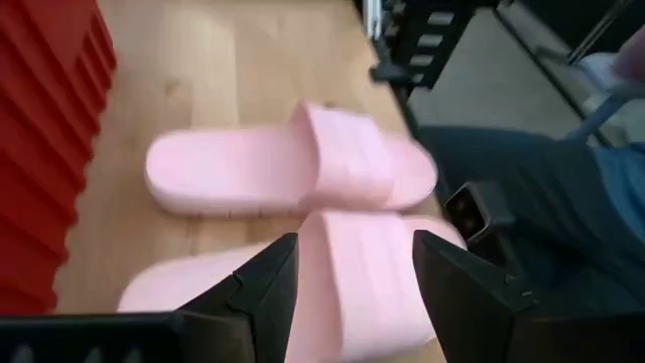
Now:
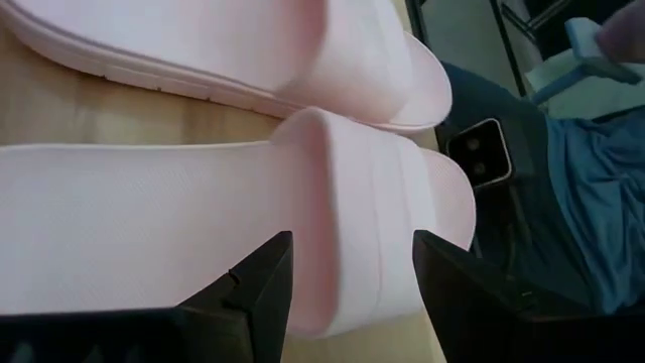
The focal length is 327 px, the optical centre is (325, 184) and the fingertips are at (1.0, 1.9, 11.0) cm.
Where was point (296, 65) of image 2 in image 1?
[306, 181]
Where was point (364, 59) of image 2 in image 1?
[350, 168]
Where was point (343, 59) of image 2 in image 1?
[335, 171]
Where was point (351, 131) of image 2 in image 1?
[344, 222]
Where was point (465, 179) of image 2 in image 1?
[454, 235]
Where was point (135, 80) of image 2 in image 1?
[216, 213]
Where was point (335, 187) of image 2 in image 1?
[334, 259]
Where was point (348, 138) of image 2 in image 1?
[341, 228]
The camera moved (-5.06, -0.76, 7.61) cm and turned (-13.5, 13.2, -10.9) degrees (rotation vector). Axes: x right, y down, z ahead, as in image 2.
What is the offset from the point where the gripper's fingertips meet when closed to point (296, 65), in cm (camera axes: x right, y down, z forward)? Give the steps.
Same point in image 1: (306, 181)
Lens distortion: small
Corrected for the turn = (306, 181) rotated by (13.5, -13.2, 10.9) degrees = (235, 89)
Parallax in x = 235 − 296 = -61 px
Pixels from centre = 235 − 325 = -90 px
Depth = (focal length × move right − pixels from centre × move ahead) ÷ parallax = (327 × (-5.06) − (-90) × 7.61) ÷ (-61) = (-1654.62 − (-684.9)) ÷ (-61) = -969.72 ÷ (-61) = 15.9 cm
Right of the camera = (x − centre x) × depth ÷ focal length = (296 − 325) × 15.9 ÷ 327 = -1.4 cm
Down from the camera = (y − centre y) × depth ÷ focal length = (65 − 184) × 15.9 ÷ 327 = -5.8 cm
From the fingertips = (right, down, depth) − fingertips = (-1.4, -5.8, 15.9) − (1.0, 1.9, 11.0) = (-2.4, -7.7, 4.9) cm
If I closed now, would that point be between the fingertips? no
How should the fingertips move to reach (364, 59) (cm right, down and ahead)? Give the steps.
Same point in image 1: (350, 168)
Lens distortion: small
Corrected for the turn = (350, 168) rotated by (13.5, -13.2, 10.9) degrees = (284, 86)
Parallax in x = 284 − 364 = -80 px
Pixels from centre = 284 − 325 = -41 px
Depth = (focal length × move right − pixels from centre × move ahead) ÷ parallax = (327 × (-5.06) − (-41) × 7.61) ÷ (-80) = (-1654.62 − (-312.01)) ÷ (-80) = -1342.61 ÷ (-80) = 16.8 cm
Right of the camera = (x − centre x) × depth ÷ focal length = (364 − 325) × 16.8 ÷ 327 = 2.0 cm
Down from the camera = (y − centre y) × depth ÷ focal length = (59 − 184) × 16.8 ÷ 327 = -6.4 cm
From the fingertips = (right, down, depth) − fingertips = (2.0, -6.4, 16.8) − (1.0, 1.9, 11.0) = (1.0, -8.3, 5.8) cm
If I closed now, would that point be between the fingertips? no
